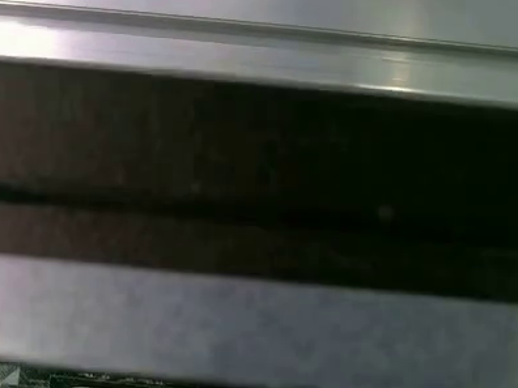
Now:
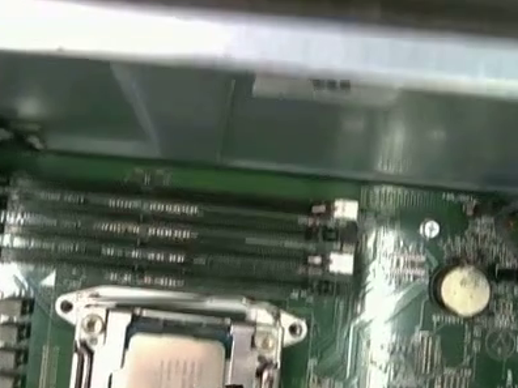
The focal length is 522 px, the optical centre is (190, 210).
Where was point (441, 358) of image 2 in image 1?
out of view
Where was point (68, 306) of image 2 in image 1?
out of view
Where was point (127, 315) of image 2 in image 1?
out of view
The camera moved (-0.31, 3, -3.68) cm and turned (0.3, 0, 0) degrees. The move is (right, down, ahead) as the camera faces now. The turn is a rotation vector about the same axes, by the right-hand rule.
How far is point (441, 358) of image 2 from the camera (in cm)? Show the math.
Same point in image 1: out of view, so can't triangulate
Depth by eye ~ 21.1 cm
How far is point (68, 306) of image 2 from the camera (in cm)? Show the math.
Same point in image 1: out of view, so can't triangulate
Depth by eye ~ 21.3 cm
